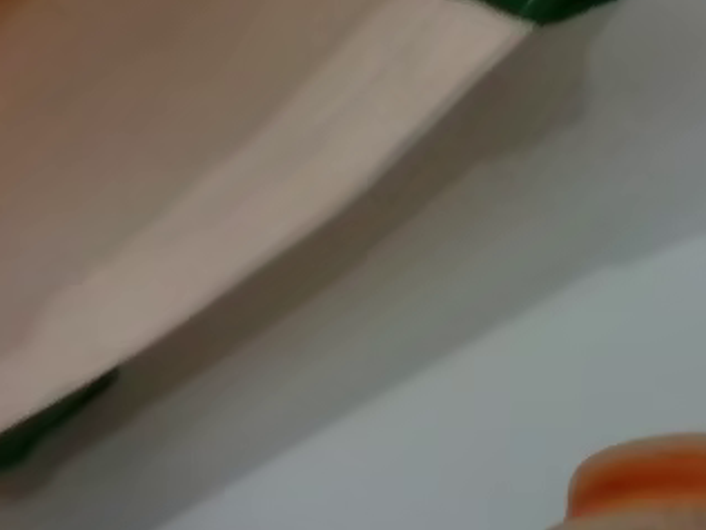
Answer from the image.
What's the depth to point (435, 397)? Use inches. 11.3
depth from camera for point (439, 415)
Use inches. 11.2
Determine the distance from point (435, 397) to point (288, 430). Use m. 0.033
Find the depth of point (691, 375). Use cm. 27.3
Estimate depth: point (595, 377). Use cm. 28.0
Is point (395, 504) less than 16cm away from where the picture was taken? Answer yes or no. no
